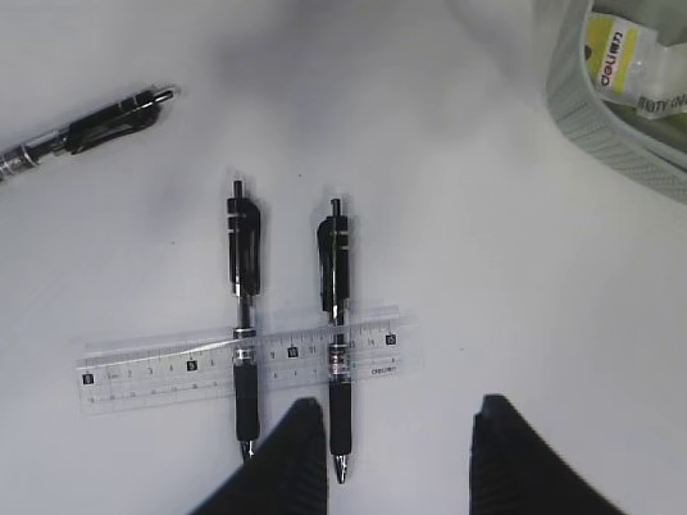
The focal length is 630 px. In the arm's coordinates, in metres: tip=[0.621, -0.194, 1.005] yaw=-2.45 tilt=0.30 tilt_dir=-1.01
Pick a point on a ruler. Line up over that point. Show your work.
Ruler: pixel (182, 370)
Where the gripper would land: (372, 278)
Offset right in the image ≈ -0.097 m
Offset up in the image ≈ -0.045 m
Image right, in the arm's axes = (cos(yaw), sin(yaw)) = (cos(-2.45), sin(-2.45)) = (-0.770, -0.638)
Image up, in the arm's axes = (-sin(yaw), cos(yaw)) = (0.638, -0.770)
Move = offset right × image right + offset up × image up = -0.097 × (-0.770, -0.638) + (-0.045) × (0.638, -0.770) = (0.046, 0.097) m
Goal = tip + move = (0.621, -0.194) + (0.046, 0.097) = (0.667, -0.097) m
Length of the move = √(0.046² + 0.097²) = 0.107 m
Lined up before moving (within 0.02 m)? 0.107 ≥ 0.02, so no
